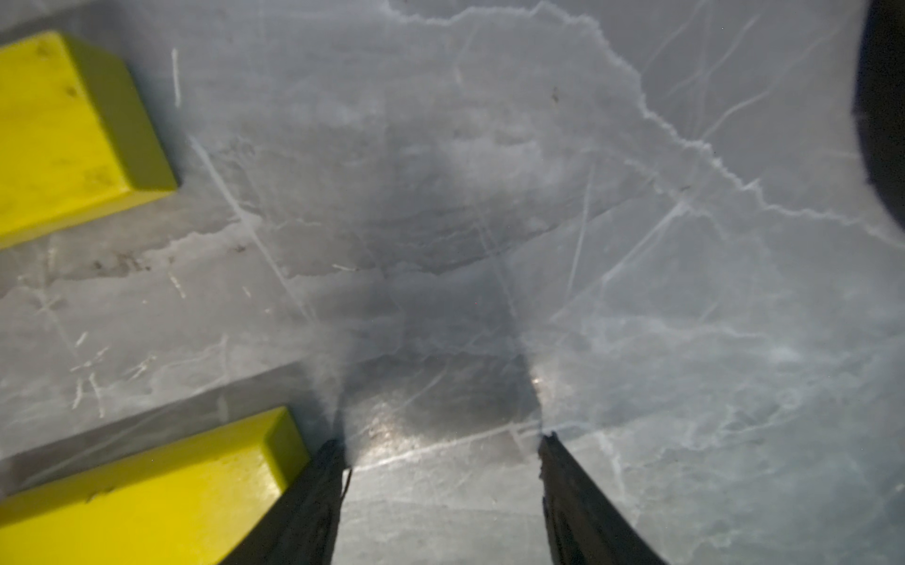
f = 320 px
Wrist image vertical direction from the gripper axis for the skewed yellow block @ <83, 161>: up
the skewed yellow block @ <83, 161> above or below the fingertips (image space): above
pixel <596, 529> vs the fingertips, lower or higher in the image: lower
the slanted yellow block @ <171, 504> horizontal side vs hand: left
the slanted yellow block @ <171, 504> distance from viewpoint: 82mm
